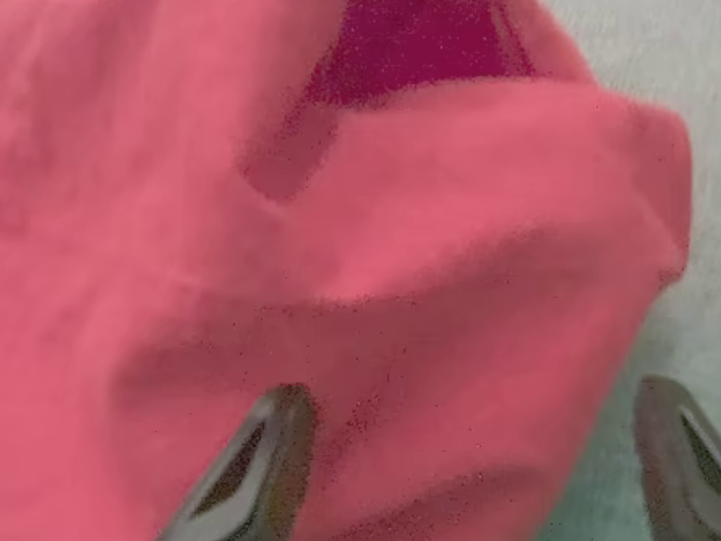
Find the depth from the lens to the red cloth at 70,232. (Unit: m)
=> 0.150 meters
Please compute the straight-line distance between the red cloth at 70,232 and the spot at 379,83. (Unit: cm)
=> 6.1 centimeters
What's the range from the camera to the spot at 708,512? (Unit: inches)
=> 3.0 inches
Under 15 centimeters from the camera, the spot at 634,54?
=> no
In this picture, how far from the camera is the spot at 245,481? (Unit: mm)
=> 89 millimeters
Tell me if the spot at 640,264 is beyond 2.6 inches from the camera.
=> yes
